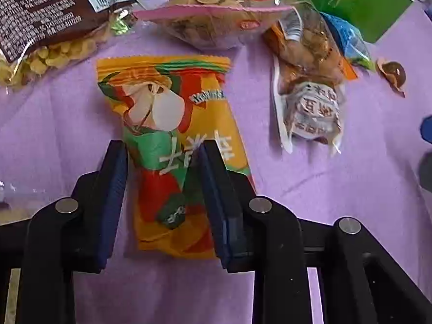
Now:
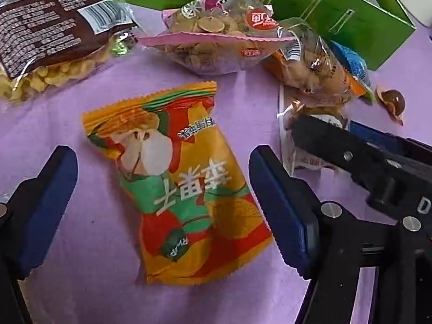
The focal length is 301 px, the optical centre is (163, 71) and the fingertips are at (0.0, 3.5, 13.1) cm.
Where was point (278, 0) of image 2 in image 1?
out of view
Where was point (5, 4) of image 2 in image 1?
out of view
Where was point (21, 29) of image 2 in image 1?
[19, 10]
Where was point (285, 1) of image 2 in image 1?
out of view
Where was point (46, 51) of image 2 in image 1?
[45, 32]
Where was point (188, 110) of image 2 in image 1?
[201, 78]
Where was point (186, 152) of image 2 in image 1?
[196, 115]
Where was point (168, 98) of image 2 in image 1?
[180, 64]
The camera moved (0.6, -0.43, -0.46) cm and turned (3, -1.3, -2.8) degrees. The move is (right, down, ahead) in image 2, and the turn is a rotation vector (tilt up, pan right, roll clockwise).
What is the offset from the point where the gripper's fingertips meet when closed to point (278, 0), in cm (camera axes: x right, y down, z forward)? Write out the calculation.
In image 1: out of view, so can't triangulate
Depth ~ 20.5 cm
Right of the camera ~ 8.4 cm
Down from the camera ~ -5.2 cm
Offset = (right, down, depth) - fingertips = (8.4, -5.2, 20.5) - (0.0, 3.5, 13.1) = (8.4, -8.7, 7.4) cm
Between the fingers? no
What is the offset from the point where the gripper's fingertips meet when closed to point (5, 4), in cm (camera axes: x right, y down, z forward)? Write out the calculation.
In image 1: out of view, so can't triangulate
Depth ~ 14.2 cm
Right of the camera ~ -8.4 cm
Down from the camera ~ -3.6 cm
Offset = (right, down, depth) - fingertips = (-8.4, -3.6, 14.2) - (0.0, 3.5, 13.1) = (-8.4, -7.1, 1.1) cm
Between the fingers? no
